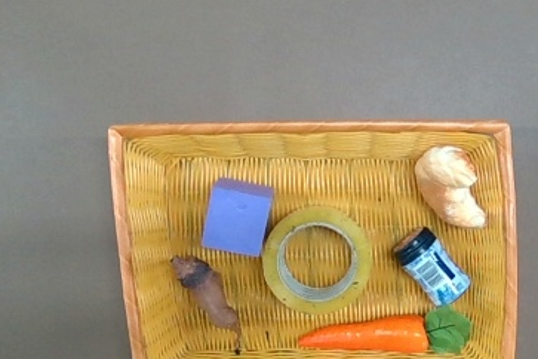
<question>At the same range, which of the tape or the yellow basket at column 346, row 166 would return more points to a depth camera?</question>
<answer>the yellow basket</answer>
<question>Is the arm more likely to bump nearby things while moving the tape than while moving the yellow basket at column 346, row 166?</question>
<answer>no</answer>
